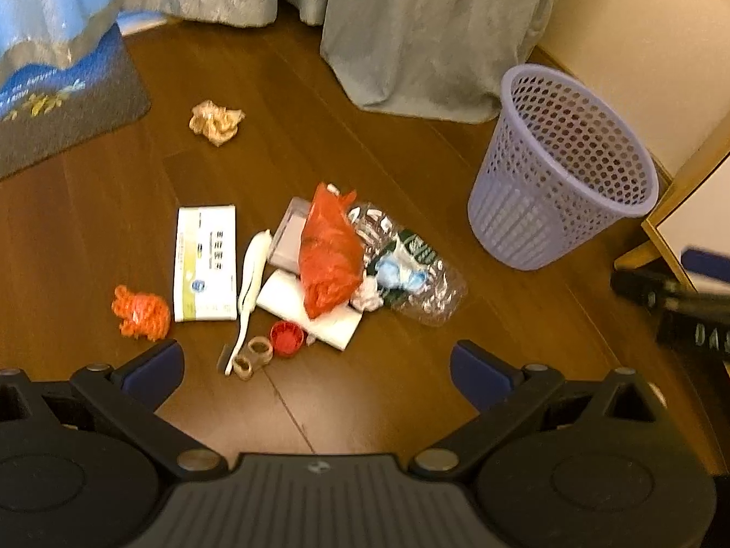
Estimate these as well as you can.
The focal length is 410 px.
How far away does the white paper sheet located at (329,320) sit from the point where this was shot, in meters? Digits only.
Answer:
0.431
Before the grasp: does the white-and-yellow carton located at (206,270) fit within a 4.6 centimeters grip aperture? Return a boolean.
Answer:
False
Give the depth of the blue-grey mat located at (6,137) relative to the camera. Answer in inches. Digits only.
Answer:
21.2
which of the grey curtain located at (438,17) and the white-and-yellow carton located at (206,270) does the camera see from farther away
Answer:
grey curtain
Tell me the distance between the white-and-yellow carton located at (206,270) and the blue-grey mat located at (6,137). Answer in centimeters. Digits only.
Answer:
49.0
